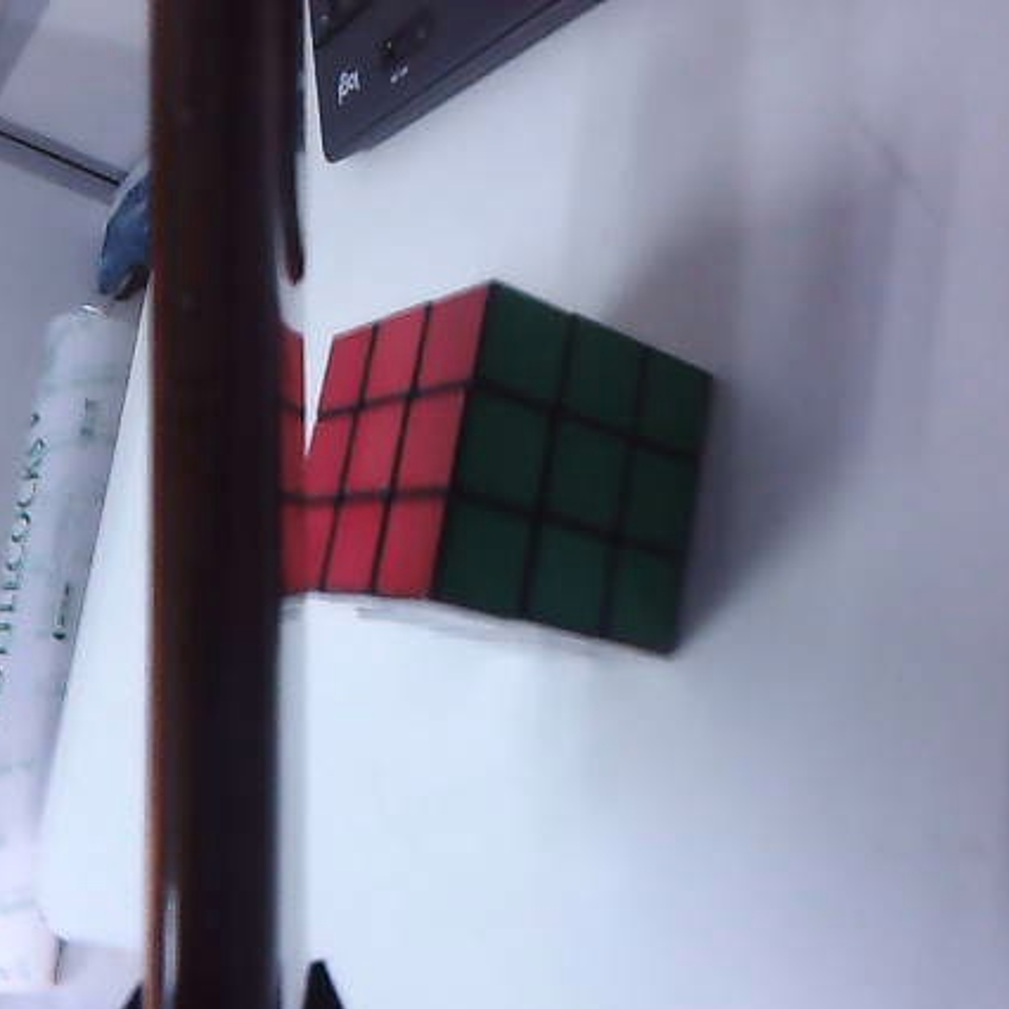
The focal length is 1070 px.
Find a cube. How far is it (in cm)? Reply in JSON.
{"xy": [505, 455], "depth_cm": 18.5}
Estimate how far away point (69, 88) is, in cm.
68.1
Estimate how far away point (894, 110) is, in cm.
19.6
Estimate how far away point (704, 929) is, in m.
0.194
